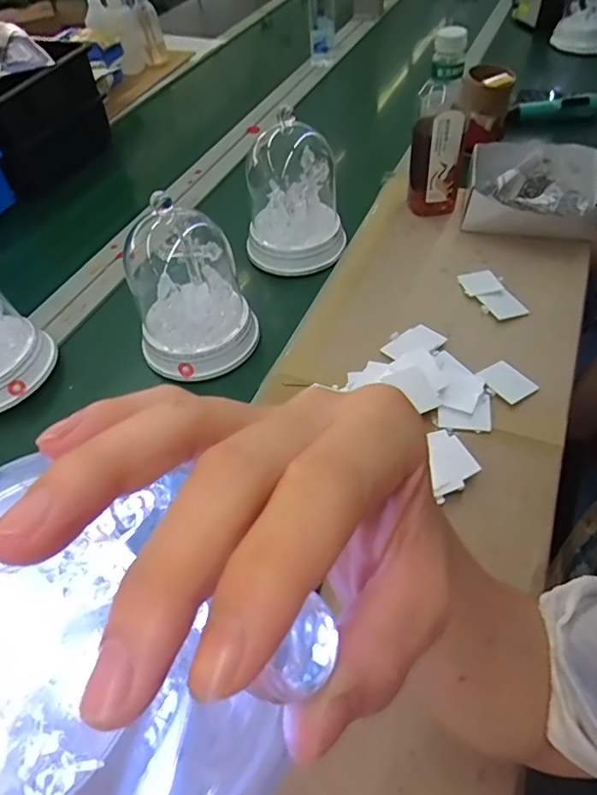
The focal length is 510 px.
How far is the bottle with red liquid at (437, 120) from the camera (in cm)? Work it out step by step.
Edges: (448, 25), (430, 217)
True size ≈ 28.7 cm
Size in pixels = √((448 − 430)² + (217 − 25)²) = 193 px
Distance from the camera = focal length × true size ÷ size in pixels = 510 × 28.7 ÷ 193 = 75.8 cm
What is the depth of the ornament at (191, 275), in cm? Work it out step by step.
Edges: (152, 192), (220, 376)
True size ≈ 23.7 cm
Size in pixels = √((220 − 152)² + (376 − 192)²) = 196 px
Distance from the camera = focal length × true size ÷ size in pixels = 510 × 23.7 ÷ 196 = 61.7 cm
